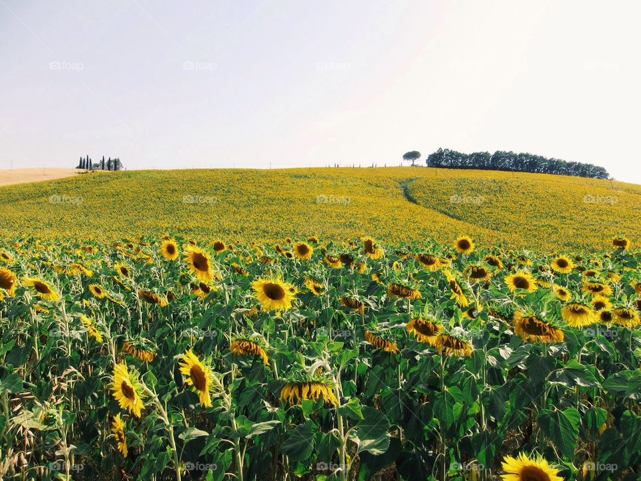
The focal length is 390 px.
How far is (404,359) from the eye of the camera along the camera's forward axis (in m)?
3.29

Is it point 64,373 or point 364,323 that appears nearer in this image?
point 64,373

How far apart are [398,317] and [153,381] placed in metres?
1.94

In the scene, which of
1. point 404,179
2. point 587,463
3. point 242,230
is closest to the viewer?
point 587,463

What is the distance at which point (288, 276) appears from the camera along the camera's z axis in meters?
6.26

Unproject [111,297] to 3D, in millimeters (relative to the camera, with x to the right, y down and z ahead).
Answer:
(-2520, 689, 4770)

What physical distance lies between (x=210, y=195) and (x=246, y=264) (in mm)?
46083

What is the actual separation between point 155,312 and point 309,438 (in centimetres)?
463

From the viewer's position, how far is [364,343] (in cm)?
376

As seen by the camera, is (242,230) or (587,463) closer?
(587,463)

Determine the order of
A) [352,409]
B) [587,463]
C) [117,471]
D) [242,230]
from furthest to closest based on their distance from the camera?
[242,230] → [117,471] → [587,463] → [352,409]

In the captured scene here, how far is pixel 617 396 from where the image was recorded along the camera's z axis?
140 inches

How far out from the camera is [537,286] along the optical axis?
5129mm

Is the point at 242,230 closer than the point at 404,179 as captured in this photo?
Yes

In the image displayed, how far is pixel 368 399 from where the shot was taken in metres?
3.63

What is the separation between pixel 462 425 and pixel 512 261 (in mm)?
7316

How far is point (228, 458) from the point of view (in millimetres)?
2551

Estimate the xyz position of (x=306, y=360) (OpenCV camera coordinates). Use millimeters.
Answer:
(-99, 827, 2727)

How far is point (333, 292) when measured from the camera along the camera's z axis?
14.5 feet

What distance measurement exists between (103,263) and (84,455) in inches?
229

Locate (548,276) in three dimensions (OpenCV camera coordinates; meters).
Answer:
(3.60, 0.56, 6.24)

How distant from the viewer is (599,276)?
19.2 ft

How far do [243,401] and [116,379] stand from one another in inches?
35.0
